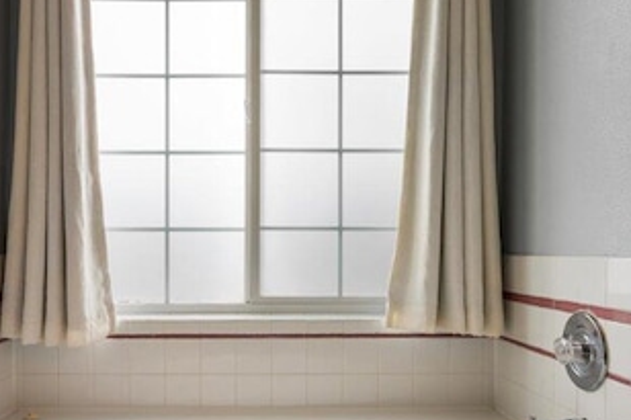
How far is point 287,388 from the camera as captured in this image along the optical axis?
2.07 metres

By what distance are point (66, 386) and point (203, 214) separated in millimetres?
706

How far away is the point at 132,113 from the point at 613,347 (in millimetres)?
1592

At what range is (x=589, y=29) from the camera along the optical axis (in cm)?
167

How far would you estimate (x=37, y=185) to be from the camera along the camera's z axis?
1.88m

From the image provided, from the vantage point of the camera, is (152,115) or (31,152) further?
(152,115)

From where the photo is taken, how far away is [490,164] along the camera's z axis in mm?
2074

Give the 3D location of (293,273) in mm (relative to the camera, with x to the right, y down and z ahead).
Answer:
(-77, 217, 2281)

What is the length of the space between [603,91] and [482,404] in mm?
1032

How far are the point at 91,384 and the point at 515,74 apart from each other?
1.59 metres

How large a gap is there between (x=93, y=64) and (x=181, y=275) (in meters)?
0.73

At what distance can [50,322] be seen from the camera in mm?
1851

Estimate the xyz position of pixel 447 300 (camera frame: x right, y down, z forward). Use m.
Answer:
(0.38, 0.27, 2.01)

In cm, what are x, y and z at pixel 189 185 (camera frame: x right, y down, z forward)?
(-43, -8, 227)

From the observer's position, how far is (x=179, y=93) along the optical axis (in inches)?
89.7

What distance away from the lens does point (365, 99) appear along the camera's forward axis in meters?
2.34

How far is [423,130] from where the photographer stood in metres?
2.07

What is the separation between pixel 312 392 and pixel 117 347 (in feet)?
2.03

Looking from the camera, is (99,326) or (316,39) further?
(316,39)

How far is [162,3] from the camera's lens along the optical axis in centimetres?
229

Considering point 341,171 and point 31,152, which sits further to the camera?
point 341,171
